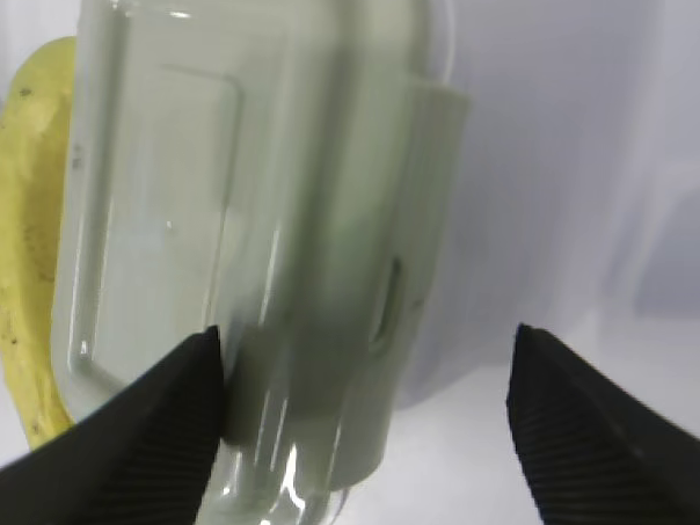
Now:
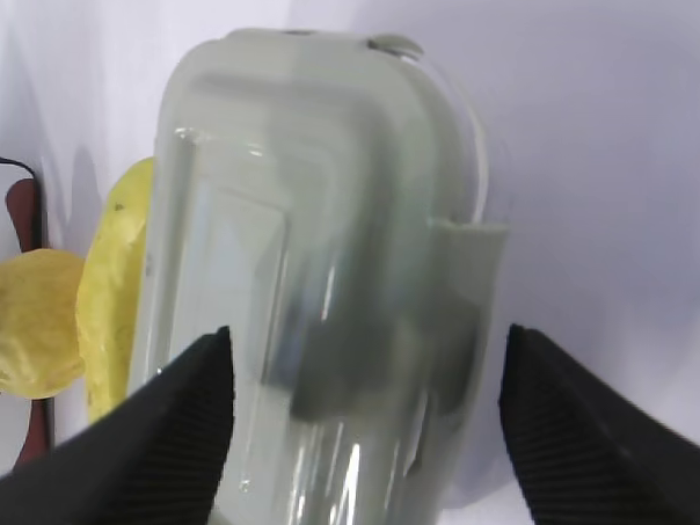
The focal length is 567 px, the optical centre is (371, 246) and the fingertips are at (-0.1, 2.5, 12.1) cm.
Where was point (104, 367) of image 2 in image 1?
[13, 270]
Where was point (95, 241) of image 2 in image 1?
[0, 131]
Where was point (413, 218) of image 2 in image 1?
[383, 71]
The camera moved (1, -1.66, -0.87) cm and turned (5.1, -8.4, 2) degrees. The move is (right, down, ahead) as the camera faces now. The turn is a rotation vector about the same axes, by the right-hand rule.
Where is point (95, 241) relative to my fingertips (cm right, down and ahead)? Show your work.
In image 1: (0, 131)
Lens distortion: small
With the camera's turn undone = (0, 131) rotated by (-5.1, 8.4, -2) degrees = (110, 200)
Shift in y = 200 − 241 = -41 px
Pixels from centre = 200 − 246 = -46 px
Depth = (focal length × move down − pixels from centre × move ahead) / shift = (567 × (-1.66) − (-46) × (-0.87)) / (-41) = (-941.22 − 40.02) / (-41) = -981.24 / (-41) = 23.9 cm
Right of the camera = (x − centre x) × depth / focal length = (95 − 371) × 23.9 / 567 = -11.6 cm
Down from the camera = (y − centre y) × depth / focal length = (241 − 246) × 23.9 / 567 = -0.2 cm
From the fingertips = (right, down, depth) − fingertips = (-11.6, -0.2, 23.9) − (-0.1, 2.5, 12.1) = (-11.5, -2.7, 11.8) cm
Would closing now pinch that exact spot? no
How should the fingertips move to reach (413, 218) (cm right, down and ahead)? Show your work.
In image 1: (383, 71)
Lens distortion: small
With the camera's turn undone = (383, 71) rotated by (-5.1, 8.4, -2) degrees = (461, 121)
Shift in y = 121 − 218 = -97 px
Pixels from centre = 121 − 246 = -125 px
Depth = (focal length × move down − pixels from centre × move ahead) / shift = (567 × (-1.66) − (-125) × (-0.87)) / (-97) = (-941.22 − 108.75) / (-97) = -1049.97 / (-97) = 10.8 cm
Right of the camera = (x − centre x) × depth / focal length = (413 − 371) × 10.8 / 567 = 0.8 cm
Down from the camera = (y − centre y) × depth / focal length = (218 − 246) × 10.8 / 567 = -0.5 cm
From the fingertips = (right, down, depth) − fingertips = (0.8, -0.5, 10.8) − (-0.1, 2.5, 12.1) = (0.9, -3.0, -1.3) cm
Would closing now pinch that exact spot? no
